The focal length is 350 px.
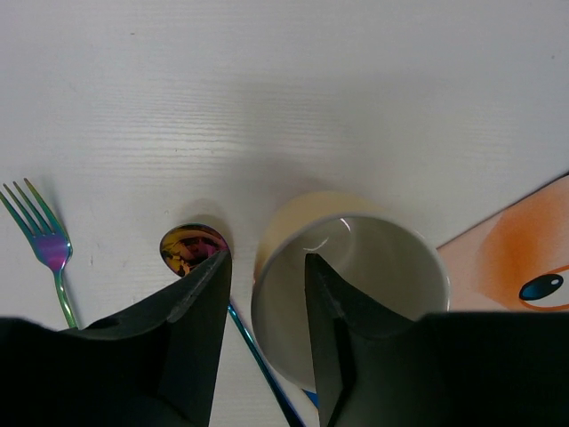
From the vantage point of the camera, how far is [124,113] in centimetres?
20.5

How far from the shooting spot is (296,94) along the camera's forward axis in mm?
209

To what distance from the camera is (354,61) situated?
0.207 m

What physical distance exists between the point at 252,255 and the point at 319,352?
140mm

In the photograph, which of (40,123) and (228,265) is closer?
(228,265)

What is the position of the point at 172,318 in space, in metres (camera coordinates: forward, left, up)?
(0.076, 0.024, -0.022)

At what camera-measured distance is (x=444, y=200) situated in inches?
9.10

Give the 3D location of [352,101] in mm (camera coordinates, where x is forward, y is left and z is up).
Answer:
(213, -44, 72)

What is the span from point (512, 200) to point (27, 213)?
1.037 feet

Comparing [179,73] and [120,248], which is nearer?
[179,73]

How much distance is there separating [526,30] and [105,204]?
28.1cm

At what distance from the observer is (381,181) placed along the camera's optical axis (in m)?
0.225

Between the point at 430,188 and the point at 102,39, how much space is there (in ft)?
0.717

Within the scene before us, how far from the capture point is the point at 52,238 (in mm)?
218

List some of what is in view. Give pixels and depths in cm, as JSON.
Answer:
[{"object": "iridescent spoon", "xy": [187, 247], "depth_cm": 19.9}, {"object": "iridescent fork", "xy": [44, 240], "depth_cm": 21.8}, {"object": "mug", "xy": [373, 258], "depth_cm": 20.3}]

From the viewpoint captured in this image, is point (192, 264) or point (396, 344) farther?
point (192, 264)

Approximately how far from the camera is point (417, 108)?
0.216 meters

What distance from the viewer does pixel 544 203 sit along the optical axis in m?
0.235
